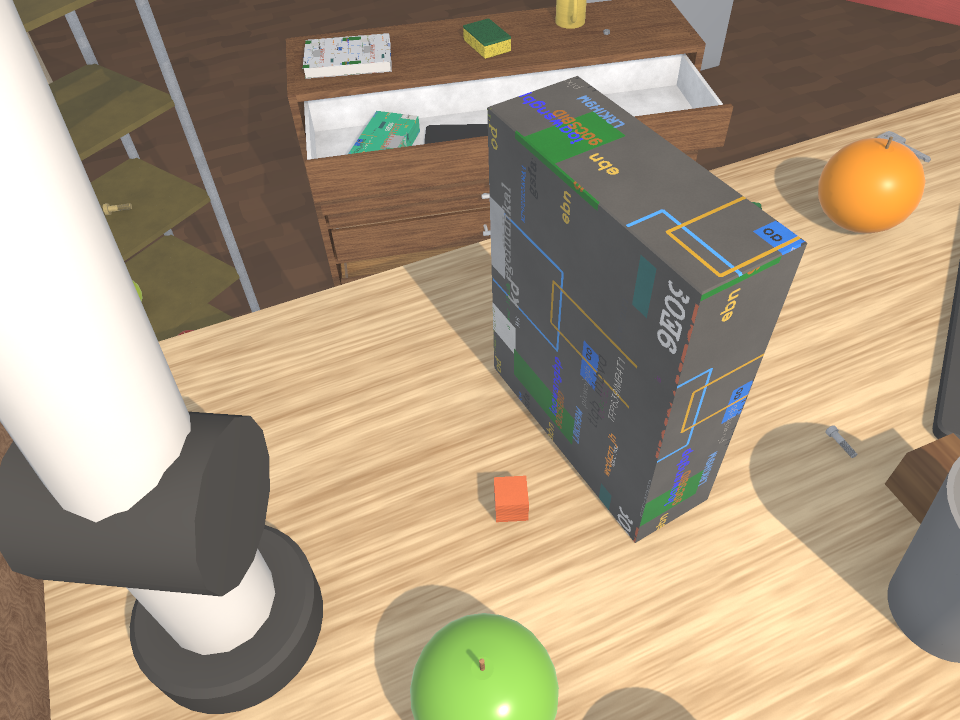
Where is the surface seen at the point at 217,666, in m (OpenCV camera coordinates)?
(-0.140, 0.163, 0.398)

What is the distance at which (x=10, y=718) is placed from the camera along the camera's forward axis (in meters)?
0.375

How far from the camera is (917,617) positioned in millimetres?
412

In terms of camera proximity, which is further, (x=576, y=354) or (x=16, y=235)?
(x=576, y=354)

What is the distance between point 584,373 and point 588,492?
4.07 inches

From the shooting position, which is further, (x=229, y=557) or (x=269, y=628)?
(x=269, y=628)

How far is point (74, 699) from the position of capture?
0.423m

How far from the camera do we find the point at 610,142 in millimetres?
378

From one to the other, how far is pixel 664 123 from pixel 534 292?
1171mm

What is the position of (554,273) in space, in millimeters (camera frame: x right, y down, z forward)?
(41, -48, 416)

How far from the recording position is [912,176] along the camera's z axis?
1.986ft

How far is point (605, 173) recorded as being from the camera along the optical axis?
36.2cm

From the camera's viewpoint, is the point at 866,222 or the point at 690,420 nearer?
the point at 690,420

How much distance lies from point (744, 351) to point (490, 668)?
0.197 meters

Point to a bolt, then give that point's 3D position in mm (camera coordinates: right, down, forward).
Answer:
[840, 440], at (247, 55, 512)

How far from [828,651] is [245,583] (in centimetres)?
32.6

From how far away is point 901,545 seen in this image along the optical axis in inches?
18.40

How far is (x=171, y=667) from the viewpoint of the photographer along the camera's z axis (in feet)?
1.306
